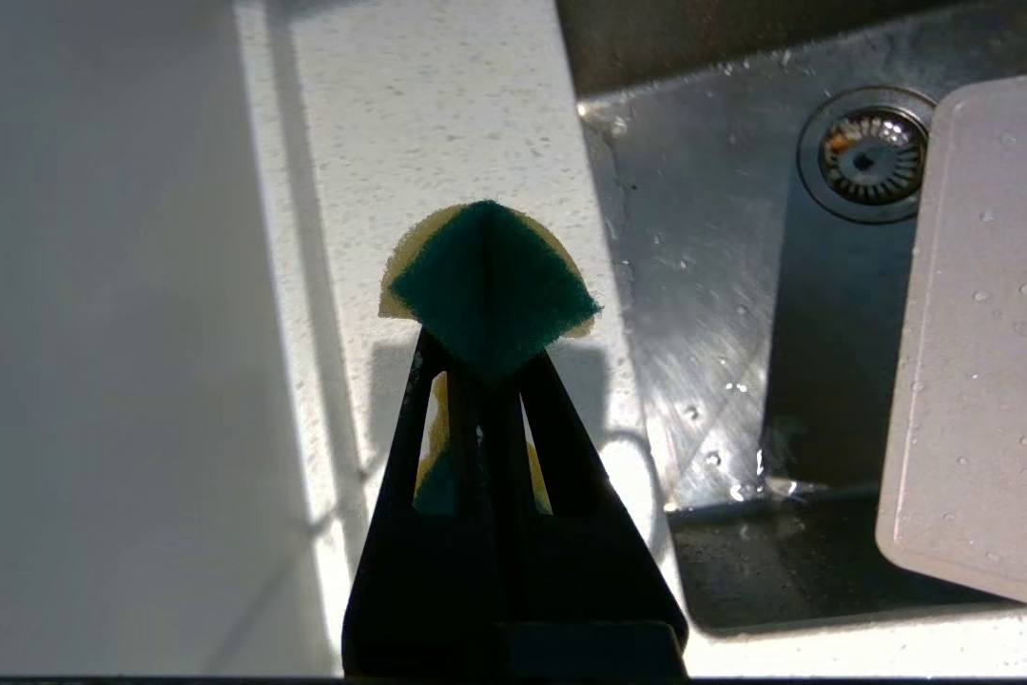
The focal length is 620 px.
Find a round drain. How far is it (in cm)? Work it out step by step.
Position in the image: (863, 134)
Endpoints: (852, 219), (871, 88)
Apparent size = sqrt((871 - 852)^2 + (219 - 88)^2) = 132 px
Actual size ≈ 11.6 cm
Depth = focal length * actual size / apparent size = 620 * 11.6 / 132 = 54.5 cm
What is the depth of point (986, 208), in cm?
30.8
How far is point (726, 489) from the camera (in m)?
0.510
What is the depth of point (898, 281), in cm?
51.1
